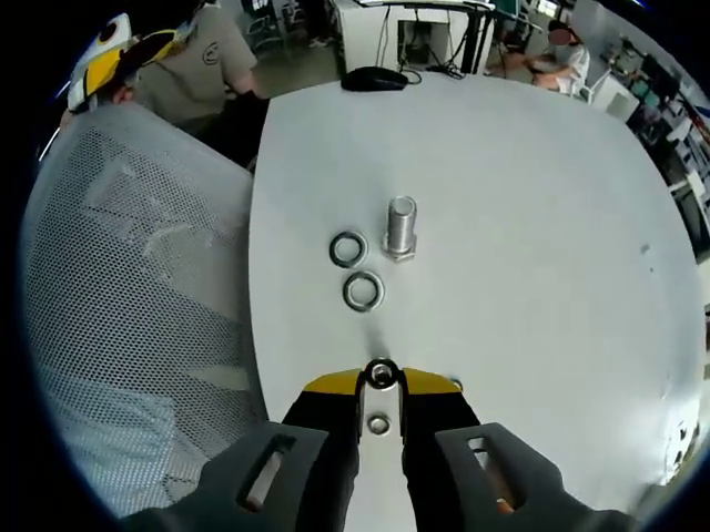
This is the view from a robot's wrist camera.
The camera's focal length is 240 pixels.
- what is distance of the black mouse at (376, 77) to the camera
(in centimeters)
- 28.7 centimeters
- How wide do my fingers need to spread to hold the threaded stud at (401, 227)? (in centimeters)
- 1.9 centimeters
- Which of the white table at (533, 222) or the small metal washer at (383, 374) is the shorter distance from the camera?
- the small metal washer
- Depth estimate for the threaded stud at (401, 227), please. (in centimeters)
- 16.5 centimeters
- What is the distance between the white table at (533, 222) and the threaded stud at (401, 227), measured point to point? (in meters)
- 0.172 meters
